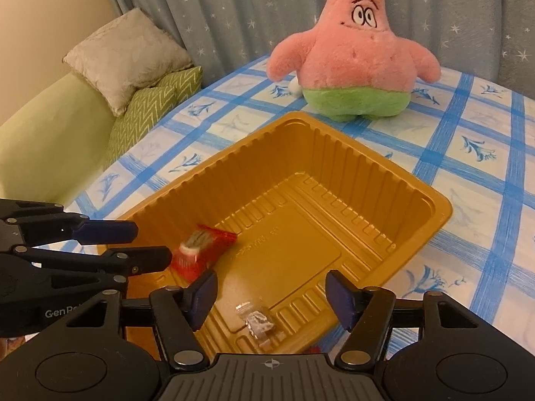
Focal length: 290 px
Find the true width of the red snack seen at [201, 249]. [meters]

Around 0.037 m, I'd say.

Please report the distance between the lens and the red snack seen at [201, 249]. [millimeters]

267 mm.

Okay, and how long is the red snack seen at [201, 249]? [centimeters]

Roughly 6.2 cm.

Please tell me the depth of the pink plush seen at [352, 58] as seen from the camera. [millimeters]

Estimated at 299 mm.

